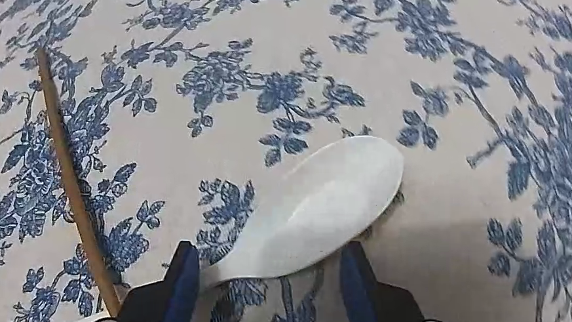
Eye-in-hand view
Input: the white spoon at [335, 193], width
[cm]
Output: Around 3.0cm, I'd say.
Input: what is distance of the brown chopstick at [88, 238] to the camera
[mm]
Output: It's about 142mm away.
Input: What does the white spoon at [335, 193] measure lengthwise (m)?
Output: My estimate is 0.077m.
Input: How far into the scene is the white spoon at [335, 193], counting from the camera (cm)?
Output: It's 13.5cm away.
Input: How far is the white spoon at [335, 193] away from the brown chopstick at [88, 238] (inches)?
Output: Around 3.7in, point to point.
